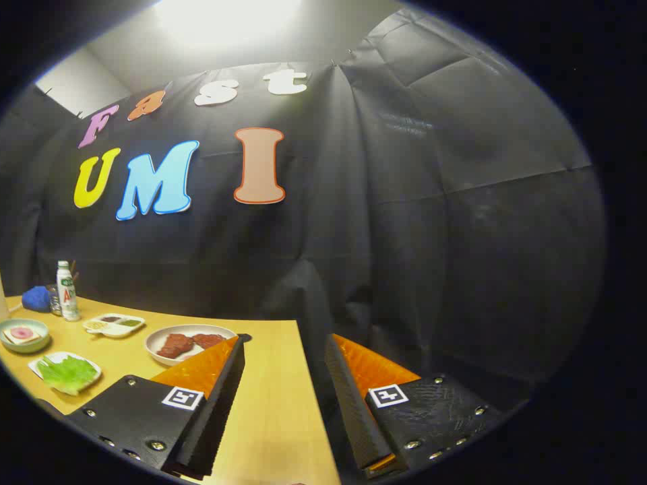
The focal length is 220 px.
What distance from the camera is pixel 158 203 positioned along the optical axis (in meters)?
0.597

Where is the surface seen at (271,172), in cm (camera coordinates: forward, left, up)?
(65.1, 15.8, 25.8)

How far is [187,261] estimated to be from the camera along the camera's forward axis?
597 millimetres

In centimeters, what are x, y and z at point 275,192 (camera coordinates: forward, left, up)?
(64.8, 14.3, 17.5)

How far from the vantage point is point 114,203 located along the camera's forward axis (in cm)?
57.8

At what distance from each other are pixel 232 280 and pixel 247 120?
64.6cm

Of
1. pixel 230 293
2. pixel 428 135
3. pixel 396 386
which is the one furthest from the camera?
pixel 230 293

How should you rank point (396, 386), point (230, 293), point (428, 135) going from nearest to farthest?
point (396, 386) < point (428, 135) < point (230, 293)

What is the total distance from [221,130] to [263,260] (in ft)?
1.861

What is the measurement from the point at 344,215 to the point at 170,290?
0.630 m

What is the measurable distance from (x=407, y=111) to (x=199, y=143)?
0.706 metres

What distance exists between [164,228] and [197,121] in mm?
511

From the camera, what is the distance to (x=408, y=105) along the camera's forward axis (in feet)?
1.588

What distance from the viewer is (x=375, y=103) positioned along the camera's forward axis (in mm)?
512

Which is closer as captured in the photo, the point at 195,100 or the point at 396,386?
the point at 396,386

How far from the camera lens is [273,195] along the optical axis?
0.646 meters

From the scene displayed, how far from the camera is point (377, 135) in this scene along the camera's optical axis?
0.557 metres

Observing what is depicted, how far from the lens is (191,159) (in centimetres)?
62.6

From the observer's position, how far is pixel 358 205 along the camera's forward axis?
66.1 centimetres

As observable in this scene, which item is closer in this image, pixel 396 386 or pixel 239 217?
pixel 396 386

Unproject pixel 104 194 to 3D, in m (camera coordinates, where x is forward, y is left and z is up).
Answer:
(0.574, 0.929, 0.266)

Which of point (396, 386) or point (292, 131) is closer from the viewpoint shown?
point (396, 386)

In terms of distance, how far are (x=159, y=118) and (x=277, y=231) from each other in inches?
33.34
